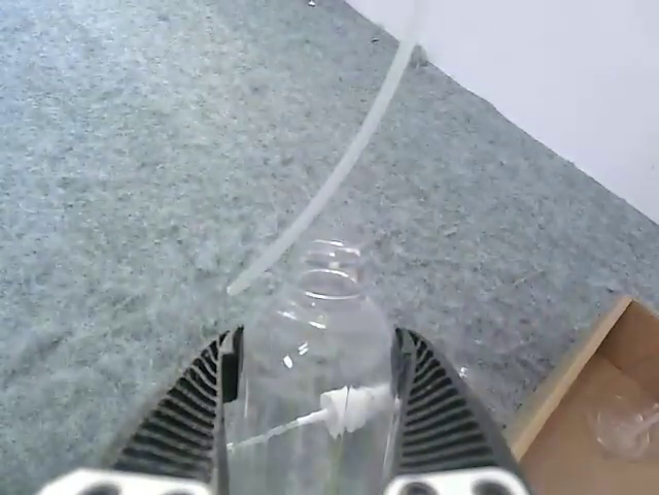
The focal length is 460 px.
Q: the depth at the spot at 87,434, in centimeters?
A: 21.9
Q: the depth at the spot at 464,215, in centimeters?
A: 37.4
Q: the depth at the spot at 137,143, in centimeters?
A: 35.4
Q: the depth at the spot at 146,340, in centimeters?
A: 25.4
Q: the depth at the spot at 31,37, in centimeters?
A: 41.9
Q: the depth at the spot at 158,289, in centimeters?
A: 27.6
